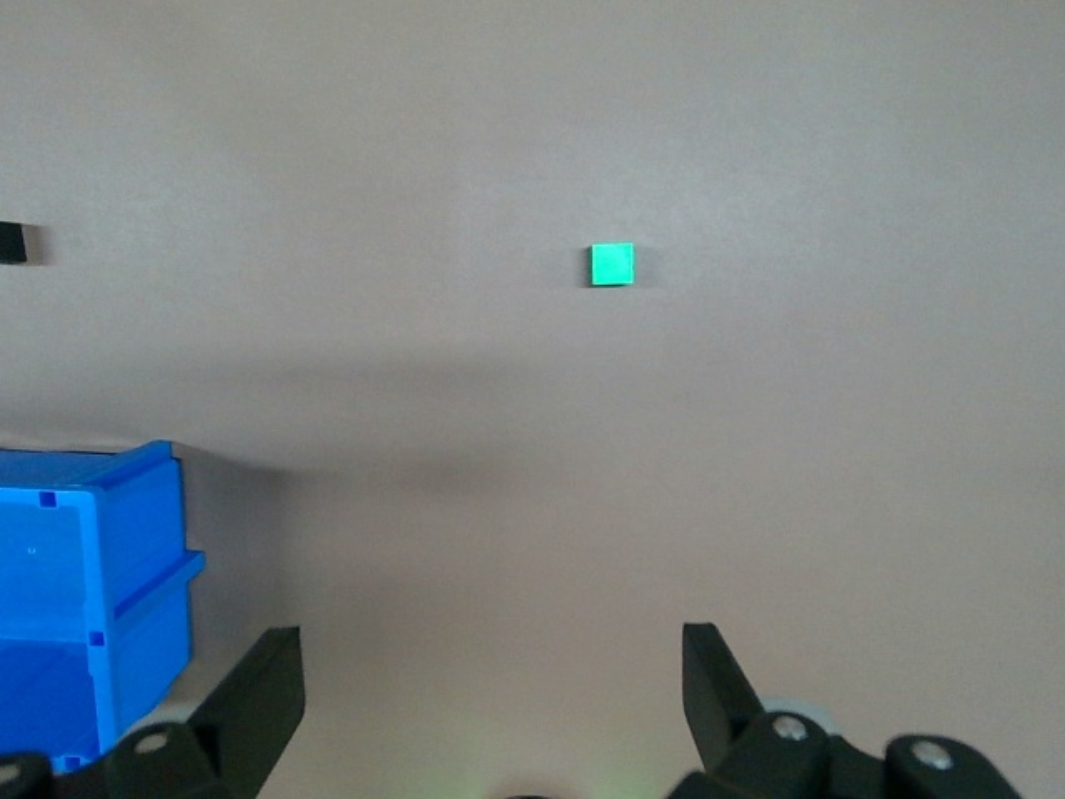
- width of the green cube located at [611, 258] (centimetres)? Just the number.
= 3.7
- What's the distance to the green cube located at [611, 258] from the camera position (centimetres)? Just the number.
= 55.4
